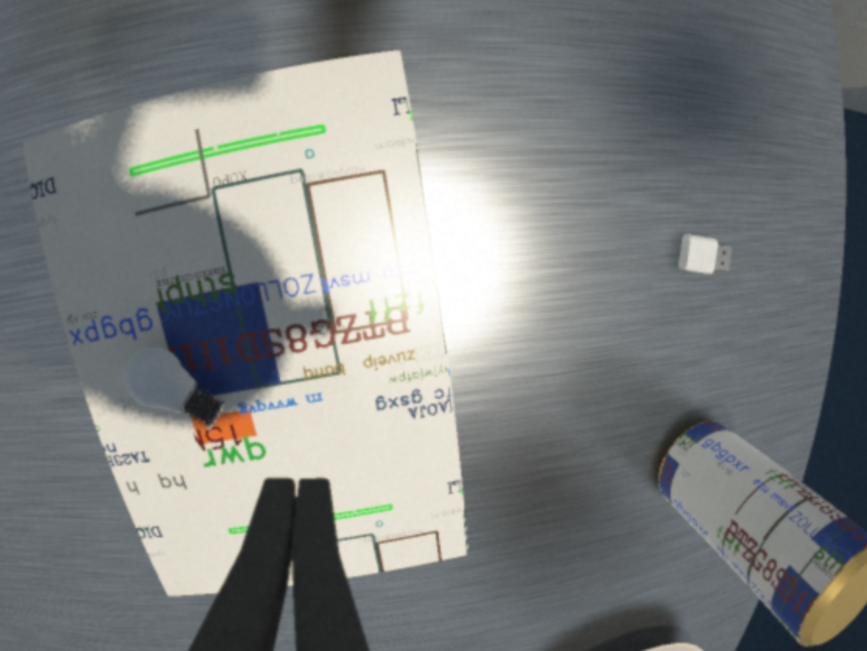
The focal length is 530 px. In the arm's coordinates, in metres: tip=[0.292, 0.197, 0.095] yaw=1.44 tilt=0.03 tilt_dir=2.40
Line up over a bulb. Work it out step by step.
Bulb: at (168, 387)
Where the gripper would land: (307, 368)
Error right in the image ~ -0.051 m
Error up in the image ~ 0.000 m
Image right, in the arm's axes = (cos(yaw), sin(yaw)) = (cos(1.44), sin(1.44)) = (0.130, 0.991)
Image up, in the arm's axes = (-sin(yaw), cos(yaw)) = (-0.991, 0.130)
Move = error right * image right + error up * image up = -0.051 * (0.130, 0.991) + 0.000 * (-0.991, 0.130) = (-0.007, -0.051) m
New position = tip + move = (0.292, 0.197) + (-0.007, -0.051) = (0.285, 0.146) m
Length of the move = sqrt((-0.007)**2 + (-0.051)**2) = 0.051 m
Lined up already (within 0.02 m)? 0.051 >= 0.02, so no
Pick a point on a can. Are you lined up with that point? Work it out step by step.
Can: at (772, 531)
Where the gripper would land: (307, 368)
Error right in the image ~ 0.191 m
Error up in the image ~ -0.056 m
Image right, in the arm's axes = (cos(yaw), sin(yaw)) = (cos(1.44), sin(1.44)) = (0.130, 0.991)
Image up, in the arm's axes = (-sin(yaw), cos(yaw)) = (-0.991, 0.130)
Move = error right * image right + error up * image up = 0.191 * (0.130, 0.991) + (-0.056) * (-0.991, 0.130) = (0.080, 0.182) m
New position = tip + move = (0.292, 0.197) + (0.080, 0.182) = (0.372, 0.379) m
Length of the move = sqrt(0.080**2 + 0.182**2) = 0.199 m
Lined up (within 0.02 m)? 0.199 >= 0.02, so no
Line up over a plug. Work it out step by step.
Plug: at (704, 254)
Where the gripper would land: (307, 368)
Error right in the image ~ 0.187 m
Error up in the image ~ 0.048 m
Image right, in the arm's axes = (cos(yaw), sin(yaw)) = (cos(1.44), sin(1.44)) = (0.130, 0.991)
Image up, in the arm's axes = (-sin(yaw), cos(yaw)) = (-0.991, 0.130)
Move = error right * image right + error up * image up = 0.187 * (0.130, 0.991) + 0.048 * (-0.991, 0.130) = (-0.023, 0.192) m
New position = tip + move = (0.292, 0.197) + (-0.023, 0.192) = (0.269, 0.389) m
Length of the move = sqrt((-0.023)**2 + 0.192**2) = 0.193 m
Lined up already (within 0.02 m)? 0.193 >= 0.02, so no
